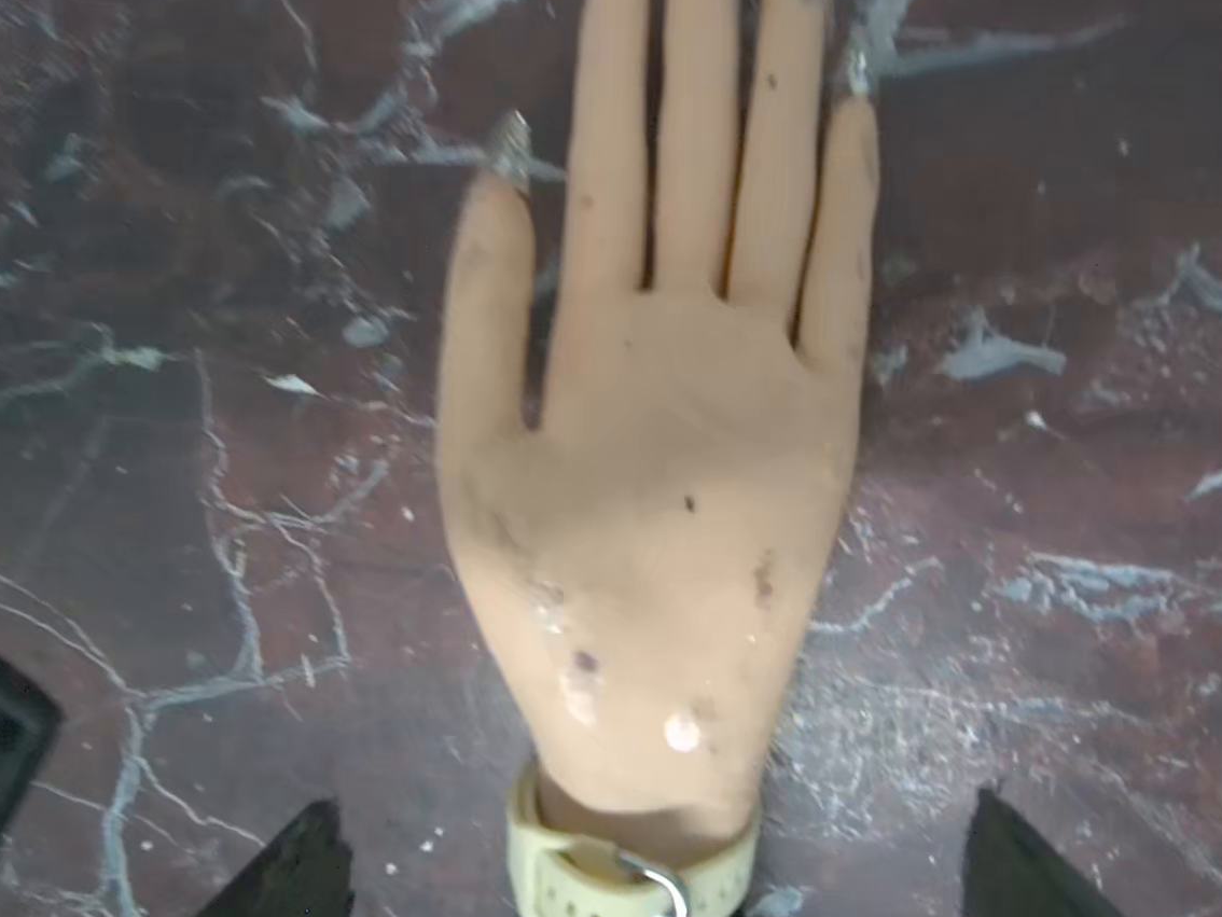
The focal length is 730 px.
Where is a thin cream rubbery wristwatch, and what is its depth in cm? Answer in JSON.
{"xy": [627, 907], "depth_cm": 13.9}
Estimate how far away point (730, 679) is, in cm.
14.5
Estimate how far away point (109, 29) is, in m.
0.203
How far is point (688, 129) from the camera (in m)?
0.151
